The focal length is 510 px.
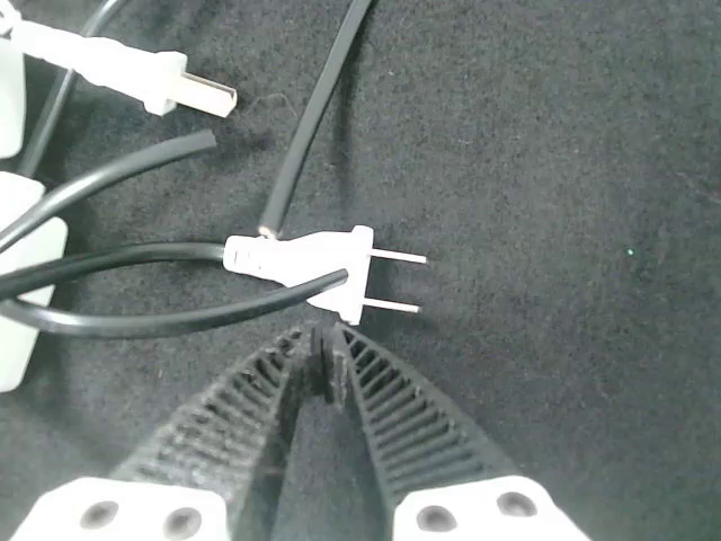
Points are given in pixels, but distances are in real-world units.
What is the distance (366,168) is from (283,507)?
94 mm

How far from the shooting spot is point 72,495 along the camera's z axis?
0.07m

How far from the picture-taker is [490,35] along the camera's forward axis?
142 mm

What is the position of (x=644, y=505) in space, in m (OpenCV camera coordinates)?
(0.075, 0.062, 0.131)

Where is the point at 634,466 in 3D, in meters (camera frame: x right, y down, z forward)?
(0.072, 0.052, 0.132)

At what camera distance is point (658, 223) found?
13.6 cm

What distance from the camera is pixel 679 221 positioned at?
0.14 m

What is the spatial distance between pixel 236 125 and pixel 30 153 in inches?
2.32

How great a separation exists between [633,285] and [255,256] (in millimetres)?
99

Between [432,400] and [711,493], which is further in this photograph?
[711,493]

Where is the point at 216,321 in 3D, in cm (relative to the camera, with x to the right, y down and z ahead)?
(-2.9, 1.3, 11.0)

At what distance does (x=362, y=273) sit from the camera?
0.13 m

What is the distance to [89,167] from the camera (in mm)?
145

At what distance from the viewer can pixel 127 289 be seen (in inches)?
5.60

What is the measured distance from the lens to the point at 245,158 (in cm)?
14.3

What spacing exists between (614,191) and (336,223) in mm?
75

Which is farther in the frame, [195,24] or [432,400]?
[195,24]

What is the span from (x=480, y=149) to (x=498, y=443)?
7.9cm

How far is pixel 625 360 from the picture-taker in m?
0.13

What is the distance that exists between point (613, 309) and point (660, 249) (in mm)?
20
